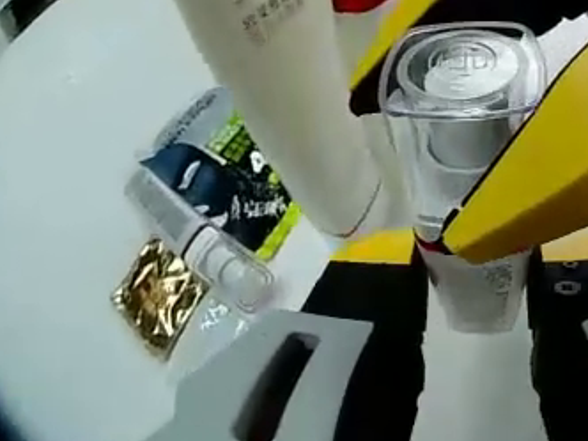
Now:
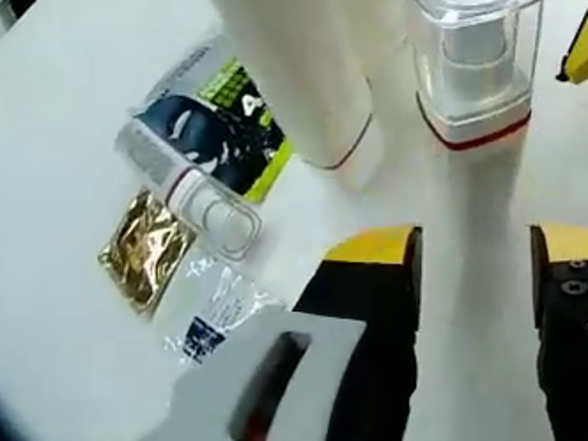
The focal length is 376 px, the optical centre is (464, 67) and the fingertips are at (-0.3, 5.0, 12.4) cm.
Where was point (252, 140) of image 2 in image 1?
[261, 197]
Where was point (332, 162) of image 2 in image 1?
[341, 231]
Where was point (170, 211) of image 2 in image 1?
[184, 263]
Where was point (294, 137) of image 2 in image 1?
[305, 206]
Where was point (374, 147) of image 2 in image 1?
[380, 210]
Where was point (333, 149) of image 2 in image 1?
[343, 222]
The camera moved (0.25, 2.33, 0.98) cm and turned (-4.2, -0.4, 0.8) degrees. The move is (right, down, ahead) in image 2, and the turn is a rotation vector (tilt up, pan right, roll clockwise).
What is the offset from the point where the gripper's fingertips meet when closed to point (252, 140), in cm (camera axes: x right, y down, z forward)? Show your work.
Same point in image 1: (261, 197)
Lens distortion: too large to triangulate
Estimated depth ≈ 18.9 cm
Right of the camera ≈ -12.3 cm
Down from the camera ≈ 4.2 cm
From the fingertips = (right, down, depth) - fingertips = (-12.3, 4.2, 18.9) - (-0.3, 5.0, 12.4) = (-12.0, -0.8, 6.5) cm
Would closing now pinch that exact spot? no
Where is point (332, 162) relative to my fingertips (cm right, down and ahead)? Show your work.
Same point in image 1: (341, 231)
Lens distortion: too large to triangulate
Estimated depth ≈ 14.2 cm
Right of the camera ≈ -5.4 cm
Down from the camera ≈ 3.8 cm
From the fingertips = (right, down, depth) - fingertips = (-5.4, 3.8, 14.2) - (-0.3, 5.0, 12.4) = (-5.1, -1.2, 1.8) cm
Would closing now pinch that exact spot? no
